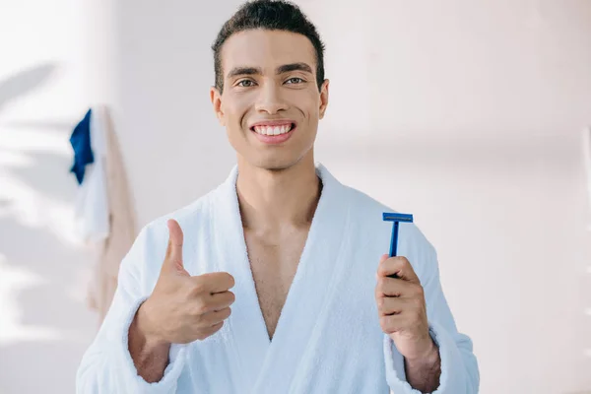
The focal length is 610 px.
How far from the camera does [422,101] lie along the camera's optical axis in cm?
280

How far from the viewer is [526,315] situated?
112 inches

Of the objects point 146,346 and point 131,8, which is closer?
point 146,346

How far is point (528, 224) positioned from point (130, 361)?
2306 millimetres

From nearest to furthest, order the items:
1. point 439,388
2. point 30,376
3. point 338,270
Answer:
1. point 439,388
2. point 338,270
3. point 30,376

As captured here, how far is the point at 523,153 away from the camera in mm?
2865

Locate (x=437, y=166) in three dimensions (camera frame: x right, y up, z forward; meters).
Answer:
(0.66, 0.14, 2.82)

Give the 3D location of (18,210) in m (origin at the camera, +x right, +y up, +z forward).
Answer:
(-1.25, -0.06, 2.76)

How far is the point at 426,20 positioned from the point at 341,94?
516mm

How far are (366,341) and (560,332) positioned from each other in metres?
2.09

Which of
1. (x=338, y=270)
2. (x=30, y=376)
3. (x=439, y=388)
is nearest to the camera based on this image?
(x=439, y=388)

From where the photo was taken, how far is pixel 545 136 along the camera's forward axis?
9.46 ft

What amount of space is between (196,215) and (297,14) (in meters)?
0.47

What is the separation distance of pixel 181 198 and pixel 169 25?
79 cm

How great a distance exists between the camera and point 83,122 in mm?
2680

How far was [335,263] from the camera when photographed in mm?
1217

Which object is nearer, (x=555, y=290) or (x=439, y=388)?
(x=439, y=388)

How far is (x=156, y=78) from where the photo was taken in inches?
109

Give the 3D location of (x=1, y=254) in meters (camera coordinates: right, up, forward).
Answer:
(-1.32, -0.26, 2.75)

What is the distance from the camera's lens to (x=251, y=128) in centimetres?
121

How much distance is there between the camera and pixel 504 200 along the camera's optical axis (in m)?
2.85

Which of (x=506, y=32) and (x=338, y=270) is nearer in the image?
(x=338, y=270)

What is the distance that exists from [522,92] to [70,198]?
2133 millimetres
